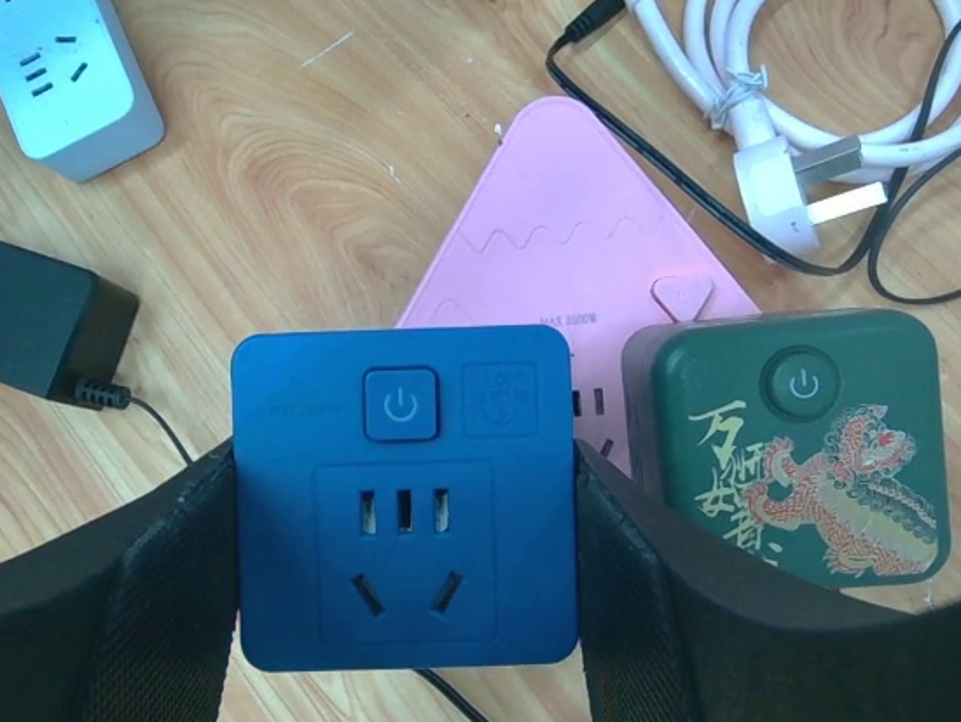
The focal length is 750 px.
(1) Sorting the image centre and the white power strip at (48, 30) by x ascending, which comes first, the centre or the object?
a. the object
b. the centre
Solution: a
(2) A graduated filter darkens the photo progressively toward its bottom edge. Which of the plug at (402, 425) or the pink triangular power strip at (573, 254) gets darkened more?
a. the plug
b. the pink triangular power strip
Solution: a
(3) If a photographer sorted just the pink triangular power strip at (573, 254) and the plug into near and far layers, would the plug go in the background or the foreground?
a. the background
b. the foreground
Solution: b
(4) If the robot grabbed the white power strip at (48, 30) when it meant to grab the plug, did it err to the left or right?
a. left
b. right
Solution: a
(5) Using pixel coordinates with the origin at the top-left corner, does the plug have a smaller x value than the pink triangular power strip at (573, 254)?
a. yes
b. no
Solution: a
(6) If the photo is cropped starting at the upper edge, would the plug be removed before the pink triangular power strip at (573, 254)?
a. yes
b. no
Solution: b
